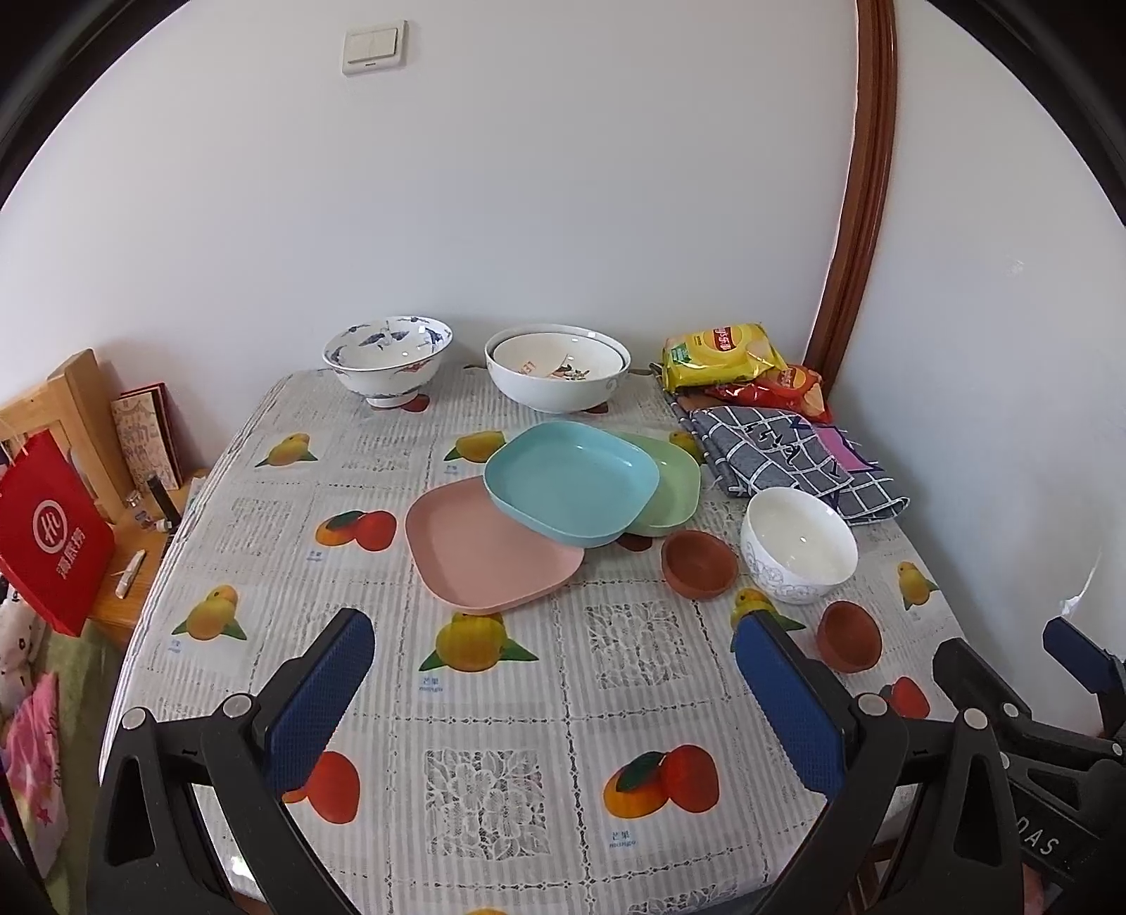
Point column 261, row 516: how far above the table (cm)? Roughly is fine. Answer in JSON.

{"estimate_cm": 0}

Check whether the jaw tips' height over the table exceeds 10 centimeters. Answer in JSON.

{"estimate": true}

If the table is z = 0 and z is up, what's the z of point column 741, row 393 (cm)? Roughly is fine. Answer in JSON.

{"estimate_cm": 3}

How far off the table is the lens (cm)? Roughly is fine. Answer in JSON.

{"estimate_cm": 30}

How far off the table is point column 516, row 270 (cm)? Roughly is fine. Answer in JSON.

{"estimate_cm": 15}

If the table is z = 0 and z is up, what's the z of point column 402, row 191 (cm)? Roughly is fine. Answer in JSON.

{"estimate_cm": 28}

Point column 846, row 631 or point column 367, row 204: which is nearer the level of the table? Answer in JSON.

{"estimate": "point column 846, row 631"}

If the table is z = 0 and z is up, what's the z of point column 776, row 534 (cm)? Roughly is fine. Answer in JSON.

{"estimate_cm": 3}

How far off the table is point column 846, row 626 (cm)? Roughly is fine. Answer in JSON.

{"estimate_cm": 2}

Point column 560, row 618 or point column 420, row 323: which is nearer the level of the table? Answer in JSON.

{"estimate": "point column 560, row 618"}

